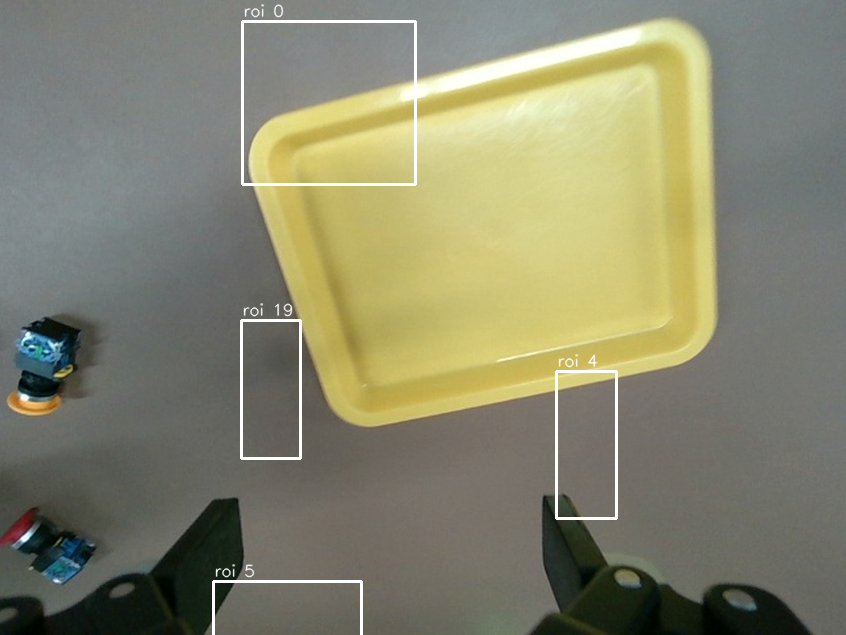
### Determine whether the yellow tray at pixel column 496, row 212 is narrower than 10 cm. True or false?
False.

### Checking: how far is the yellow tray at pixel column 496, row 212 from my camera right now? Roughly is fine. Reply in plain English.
The camera is separated from the yellow tray at pixel column 496, row 212 by 41 cm.

